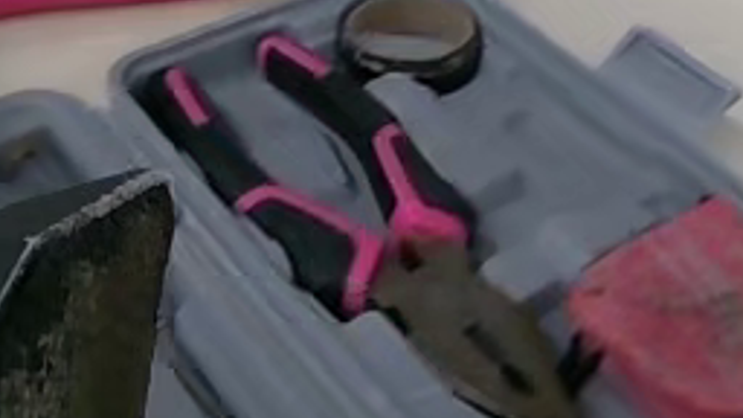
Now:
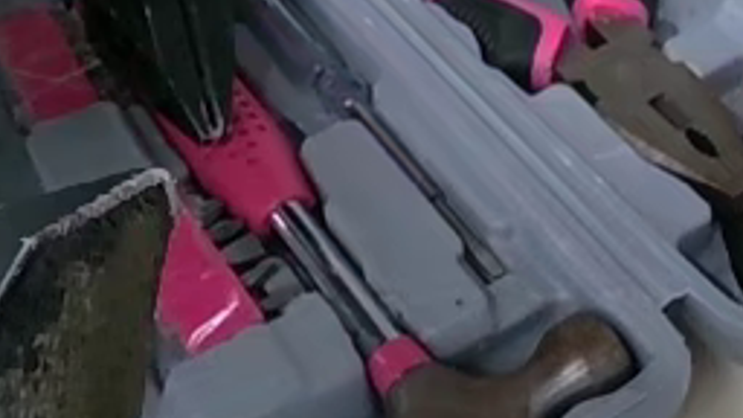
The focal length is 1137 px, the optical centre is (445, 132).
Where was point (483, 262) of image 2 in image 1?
out of view
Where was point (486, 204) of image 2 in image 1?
out of view
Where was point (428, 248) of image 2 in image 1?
out of view
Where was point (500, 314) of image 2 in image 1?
out of view
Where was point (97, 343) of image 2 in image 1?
on the gripper
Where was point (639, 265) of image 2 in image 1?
out of view
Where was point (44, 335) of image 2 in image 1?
on the gripper
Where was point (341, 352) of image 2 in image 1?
out of view
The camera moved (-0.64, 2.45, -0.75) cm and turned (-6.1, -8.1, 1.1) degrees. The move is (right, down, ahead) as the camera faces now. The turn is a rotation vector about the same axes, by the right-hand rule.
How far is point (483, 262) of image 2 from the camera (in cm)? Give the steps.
In image 1: out of view, so can't triangulate
Depth by eye ~ 24.2 cm
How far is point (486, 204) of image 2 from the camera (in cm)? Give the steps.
In image 1: out of view, so can't triangulate
Depth by eye ~ 24.9 cm
